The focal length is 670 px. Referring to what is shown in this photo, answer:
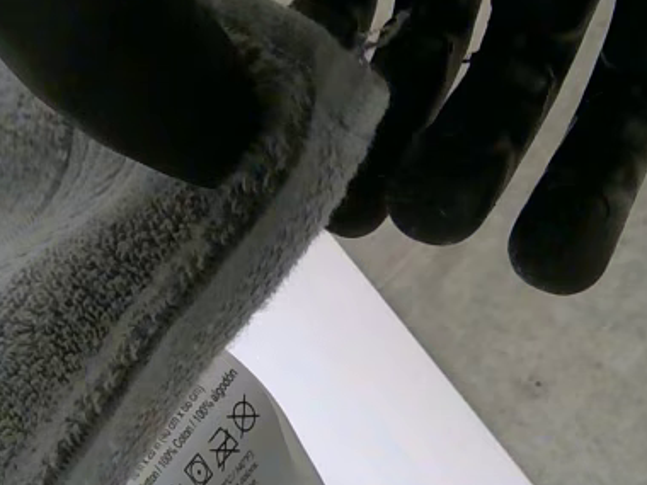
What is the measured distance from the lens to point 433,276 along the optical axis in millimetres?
777

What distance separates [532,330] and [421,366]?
0.419 ft

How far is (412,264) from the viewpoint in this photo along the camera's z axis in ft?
2.606

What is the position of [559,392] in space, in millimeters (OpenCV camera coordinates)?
(248, 158, 685)

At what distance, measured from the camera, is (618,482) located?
645mm

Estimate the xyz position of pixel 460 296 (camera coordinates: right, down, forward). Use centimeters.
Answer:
(15.6, 6.3, 75.6)

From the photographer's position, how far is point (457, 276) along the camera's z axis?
75.9 cm

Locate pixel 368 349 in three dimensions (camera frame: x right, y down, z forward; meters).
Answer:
(0.047, 0.112, 0.692)

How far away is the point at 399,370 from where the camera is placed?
70.2cm

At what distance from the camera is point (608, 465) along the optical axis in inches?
25.63

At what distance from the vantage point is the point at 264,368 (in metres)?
0.545

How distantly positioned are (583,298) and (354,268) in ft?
0.907

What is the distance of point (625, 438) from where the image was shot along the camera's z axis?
0.644 m

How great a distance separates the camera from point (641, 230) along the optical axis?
2.118 ft
